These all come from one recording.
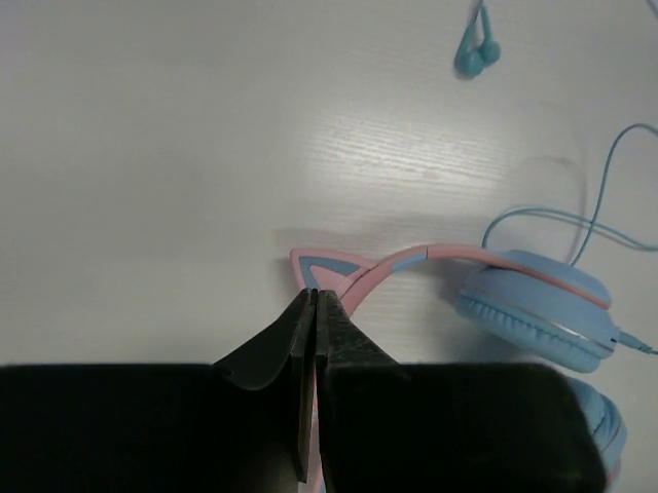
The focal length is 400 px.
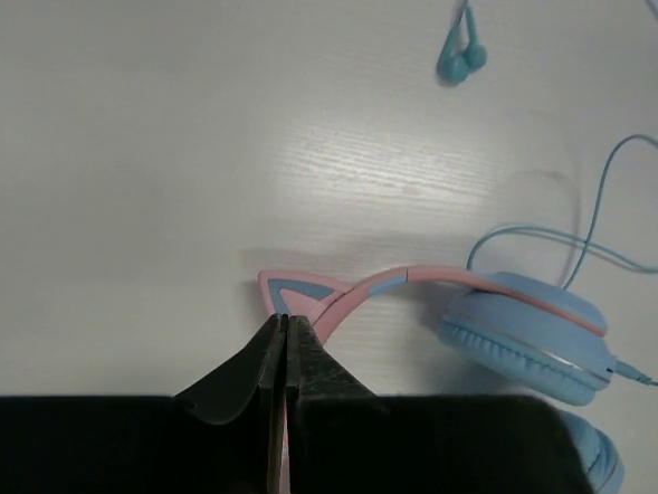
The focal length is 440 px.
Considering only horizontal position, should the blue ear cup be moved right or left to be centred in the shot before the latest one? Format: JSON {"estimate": "left"}
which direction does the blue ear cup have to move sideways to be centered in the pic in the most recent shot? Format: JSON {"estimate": "left"}
